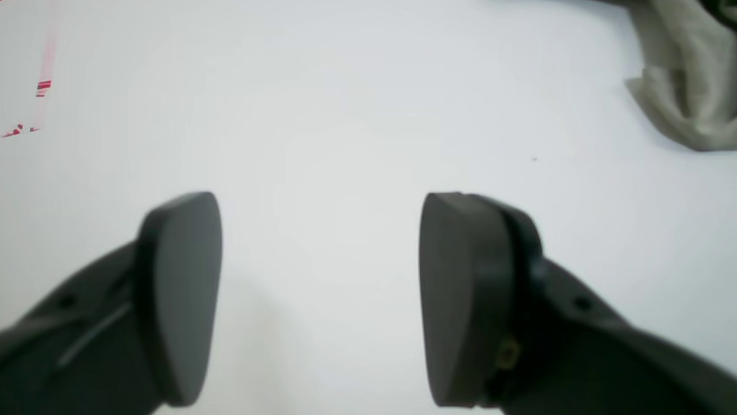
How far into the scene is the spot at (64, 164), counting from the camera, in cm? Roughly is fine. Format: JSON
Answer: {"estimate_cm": 29}
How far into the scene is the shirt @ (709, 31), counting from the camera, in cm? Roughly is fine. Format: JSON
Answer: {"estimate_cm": 26}
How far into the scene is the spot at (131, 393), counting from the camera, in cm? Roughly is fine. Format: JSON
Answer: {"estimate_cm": 8}
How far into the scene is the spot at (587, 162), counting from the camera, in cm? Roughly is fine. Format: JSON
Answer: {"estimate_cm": 26}
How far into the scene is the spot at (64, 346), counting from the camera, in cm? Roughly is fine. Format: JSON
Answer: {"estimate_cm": 7}
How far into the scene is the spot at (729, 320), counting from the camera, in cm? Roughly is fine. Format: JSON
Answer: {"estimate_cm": 21}
